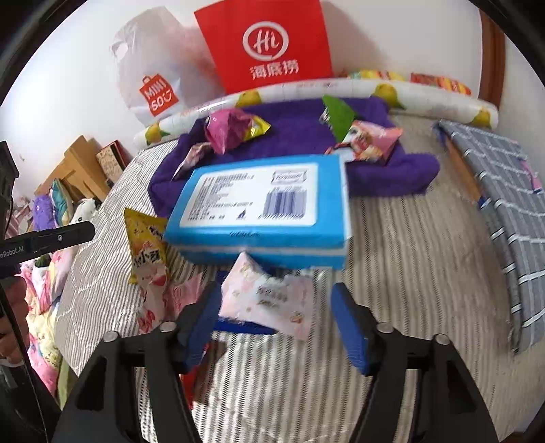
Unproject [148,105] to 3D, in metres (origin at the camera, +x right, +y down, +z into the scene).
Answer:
(-0.304, -0.298, 0.363)

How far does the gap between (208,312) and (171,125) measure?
1.450 ft

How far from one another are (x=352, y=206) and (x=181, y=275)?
19.8cm

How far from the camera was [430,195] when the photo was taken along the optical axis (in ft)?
0.646

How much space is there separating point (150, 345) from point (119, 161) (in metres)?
0.889

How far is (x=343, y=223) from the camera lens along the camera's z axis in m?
0.135

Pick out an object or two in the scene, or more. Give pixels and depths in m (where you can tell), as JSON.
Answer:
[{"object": "yellow packet", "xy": [146, 239], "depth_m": 0.198}, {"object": "grey checked cloth", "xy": [504, 191]}, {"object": "pale pink packet", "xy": [269, 300], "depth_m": 0.140}, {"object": "blue box", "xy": [262, 204], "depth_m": 0.156}, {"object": "purple towel", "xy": [300, 136], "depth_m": 0.298}]

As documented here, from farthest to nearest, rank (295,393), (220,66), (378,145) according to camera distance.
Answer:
(220,66) → (378,145) → (295,393)

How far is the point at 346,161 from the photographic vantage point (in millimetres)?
208

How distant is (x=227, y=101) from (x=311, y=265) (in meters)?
0.344

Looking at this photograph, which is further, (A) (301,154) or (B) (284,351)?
(A) (301,154)

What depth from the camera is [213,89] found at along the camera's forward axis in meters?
0.372

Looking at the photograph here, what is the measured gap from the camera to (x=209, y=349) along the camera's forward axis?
0.517 ft

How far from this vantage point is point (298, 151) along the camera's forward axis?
0.278 meters

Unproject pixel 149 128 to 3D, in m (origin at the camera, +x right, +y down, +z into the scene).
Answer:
(-0.305, -0.247, 0.391)

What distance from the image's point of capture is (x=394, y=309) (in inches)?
5.69

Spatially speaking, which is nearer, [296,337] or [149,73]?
[296,337]

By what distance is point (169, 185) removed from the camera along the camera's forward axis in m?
0.244
